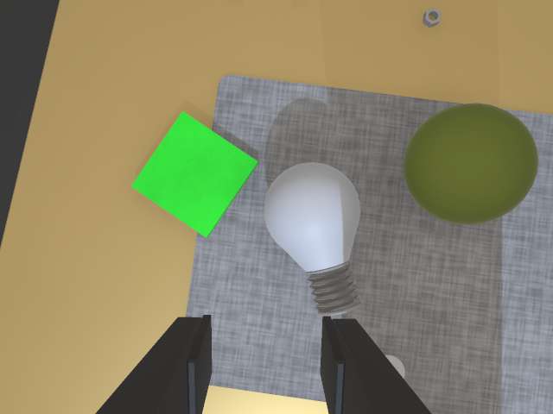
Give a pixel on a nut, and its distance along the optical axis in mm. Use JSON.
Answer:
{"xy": [433, 13], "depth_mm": 252}

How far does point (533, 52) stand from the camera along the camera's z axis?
0.827 ft

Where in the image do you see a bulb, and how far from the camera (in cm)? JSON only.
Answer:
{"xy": [317, 229], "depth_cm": 19.6}

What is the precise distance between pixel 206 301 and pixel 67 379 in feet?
0.342

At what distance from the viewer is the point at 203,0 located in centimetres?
25.8

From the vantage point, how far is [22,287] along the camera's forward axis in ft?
0.832

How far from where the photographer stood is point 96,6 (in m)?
0.259

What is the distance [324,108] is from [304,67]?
0.031 meters

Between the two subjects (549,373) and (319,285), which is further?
(549,373)

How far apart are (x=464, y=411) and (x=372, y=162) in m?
0.168

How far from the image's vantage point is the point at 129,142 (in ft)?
0.838

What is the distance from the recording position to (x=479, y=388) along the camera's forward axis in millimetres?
243

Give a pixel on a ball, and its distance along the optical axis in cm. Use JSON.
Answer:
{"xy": [470, 164], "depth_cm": 18.4}

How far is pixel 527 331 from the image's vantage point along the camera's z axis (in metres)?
0.244

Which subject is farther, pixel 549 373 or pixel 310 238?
pixel 549 373

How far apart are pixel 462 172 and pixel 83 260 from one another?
9.16 inches

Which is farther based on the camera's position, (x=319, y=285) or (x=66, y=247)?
(x=66, y=247)

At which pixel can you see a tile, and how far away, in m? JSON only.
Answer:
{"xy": [194, 174], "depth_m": 0.245}

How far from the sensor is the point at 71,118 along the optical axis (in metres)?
0.257

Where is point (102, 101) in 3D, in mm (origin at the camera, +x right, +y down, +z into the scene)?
(-116, -70, 257)

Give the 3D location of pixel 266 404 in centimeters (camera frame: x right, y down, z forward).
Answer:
(-0.6, 12.7, 24.8)
